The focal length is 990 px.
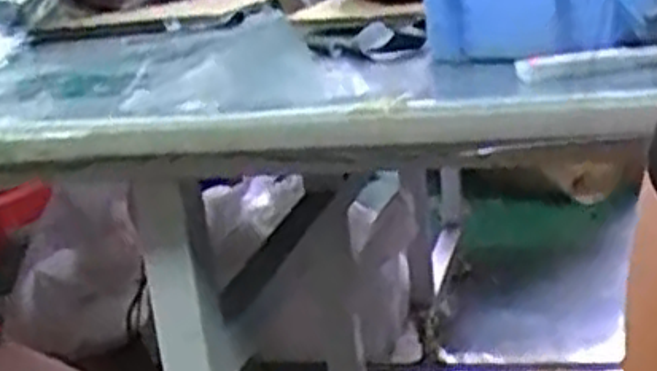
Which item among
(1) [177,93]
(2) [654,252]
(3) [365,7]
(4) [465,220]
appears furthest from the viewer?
(4) [465,220]

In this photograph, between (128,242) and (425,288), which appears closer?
(425,288)

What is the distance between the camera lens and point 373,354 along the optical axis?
1.581 meters

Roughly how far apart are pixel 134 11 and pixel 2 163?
702mm

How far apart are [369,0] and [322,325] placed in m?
0.506

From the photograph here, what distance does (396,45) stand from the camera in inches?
33.47

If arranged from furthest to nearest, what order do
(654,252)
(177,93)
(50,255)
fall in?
(50,255), (177,93), (654,252)

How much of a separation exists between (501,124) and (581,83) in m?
0.061

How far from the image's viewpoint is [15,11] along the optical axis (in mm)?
1193

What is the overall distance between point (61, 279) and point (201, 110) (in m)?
1.278

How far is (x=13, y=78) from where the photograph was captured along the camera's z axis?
3.254 ft

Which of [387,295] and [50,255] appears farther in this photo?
[50,255]

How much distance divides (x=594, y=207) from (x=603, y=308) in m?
0.571

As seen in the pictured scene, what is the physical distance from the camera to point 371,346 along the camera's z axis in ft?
5.100

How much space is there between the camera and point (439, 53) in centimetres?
76.9

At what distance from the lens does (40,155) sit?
0.739 meters

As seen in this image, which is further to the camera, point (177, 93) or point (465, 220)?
point (465, 220)

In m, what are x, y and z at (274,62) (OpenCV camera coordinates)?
(-0.055, -0.126, 1.034)

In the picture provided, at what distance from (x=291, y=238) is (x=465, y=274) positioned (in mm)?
1297

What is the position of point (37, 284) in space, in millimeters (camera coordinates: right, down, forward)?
(-579, 197, 2047)

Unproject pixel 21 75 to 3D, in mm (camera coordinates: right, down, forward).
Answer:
(-300, -108, 1008)

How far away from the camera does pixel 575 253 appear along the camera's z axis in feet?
8.681

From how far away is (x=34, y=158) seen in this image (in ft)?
2.454
